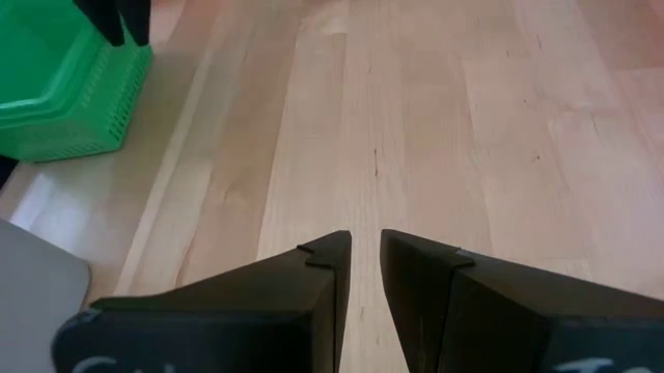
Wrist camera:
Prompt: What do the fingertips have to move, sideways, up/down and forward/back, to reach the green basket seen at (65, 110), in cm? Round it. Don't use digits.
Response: Left by twenty centimetres, up by three centimetres and forward by fifteen centimetres.

